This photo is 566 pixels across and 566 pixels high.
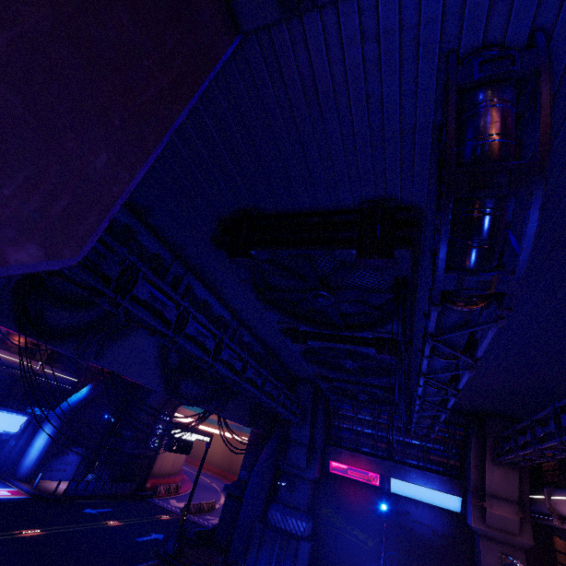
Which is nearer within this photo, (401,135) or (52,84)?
(52,84)

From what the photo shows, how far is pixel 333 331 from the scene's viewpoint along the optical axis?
10.9 metres

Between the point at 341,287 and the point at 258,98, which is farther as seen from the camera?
the point at 341,287

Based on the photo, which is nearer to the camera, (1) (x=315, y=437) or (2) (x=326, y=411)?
(1) (x=315, y=437)

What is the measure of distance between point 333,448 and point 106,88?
27.0 metres

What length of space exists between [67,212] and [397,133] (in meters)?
5.37

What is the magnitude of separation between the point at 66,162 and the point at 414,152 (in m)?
5.59

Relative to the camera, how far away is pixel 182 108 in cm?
336

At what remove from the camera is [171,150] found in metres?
7.04

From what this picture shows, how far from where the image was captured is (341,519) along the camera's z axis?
73.4 feet

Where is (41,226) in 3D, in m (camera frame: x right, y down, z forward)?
(-1.75, -0.41, 2.11)

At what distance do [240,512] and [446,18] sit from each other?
29.8 metres

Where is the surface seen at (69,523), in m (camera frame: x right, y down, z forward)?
(-14.34, 16.13, 19.49)

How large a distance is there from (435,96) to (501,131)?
1.51 metres

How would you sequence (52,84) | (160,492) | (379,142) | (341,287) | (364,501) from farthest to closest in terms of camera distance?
(160,492), (364,501), (341,287), (379,142), (52,84)

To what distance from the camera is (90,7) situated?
238 centimetres

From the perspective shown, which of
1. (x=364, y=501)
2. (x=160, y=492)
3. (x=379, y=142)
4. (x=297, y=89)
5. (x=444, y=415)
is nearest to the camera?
(x=297, y=89)

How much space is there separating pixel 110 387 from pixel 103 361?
24653 mm

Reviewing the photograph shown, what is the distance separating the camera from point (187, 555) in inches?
767

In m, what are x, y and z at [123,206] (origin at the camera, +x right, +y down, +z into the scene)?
(-5.06, -2.40, 9.27)

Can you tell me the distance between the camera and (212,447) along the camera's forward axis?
68.6 metres

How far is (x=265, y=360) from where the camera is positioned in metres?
18.9

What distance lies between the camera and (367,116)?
5303 mm
